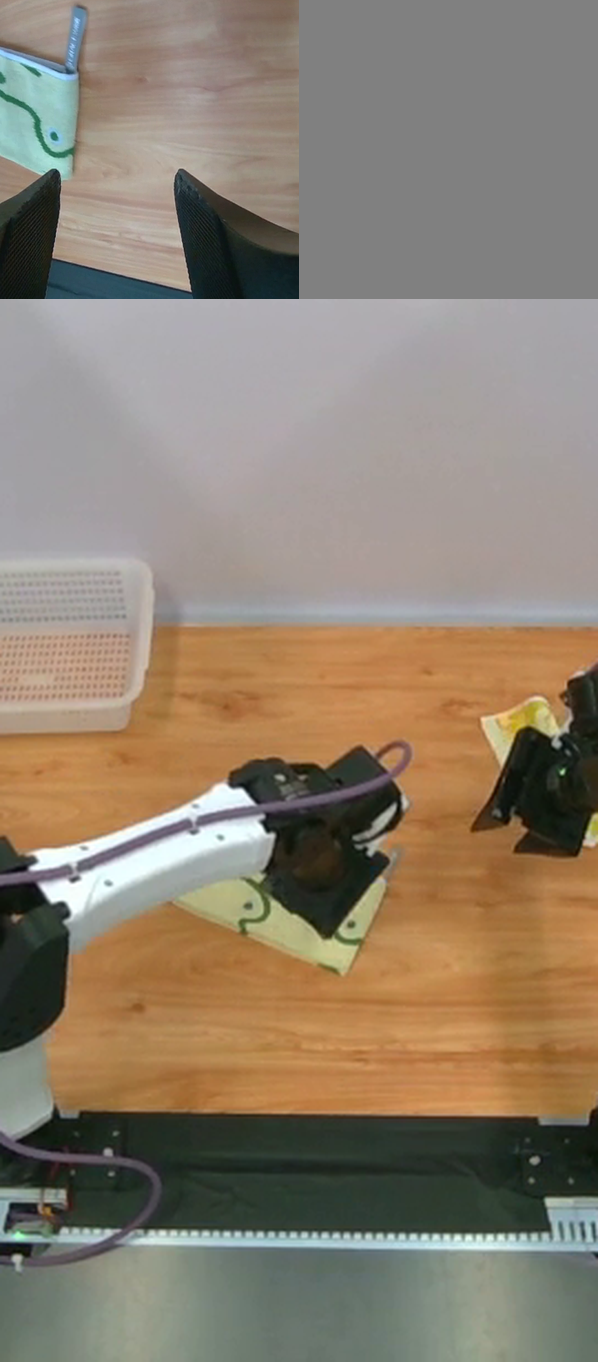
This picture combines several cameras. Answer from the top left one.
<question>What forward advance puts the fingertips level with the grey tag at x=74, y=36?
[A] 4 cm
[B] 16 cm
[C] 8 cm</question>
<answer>B</answer>
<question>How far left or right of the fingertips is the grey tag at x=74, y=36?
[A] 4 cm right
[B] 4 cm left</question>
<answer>B</answer>
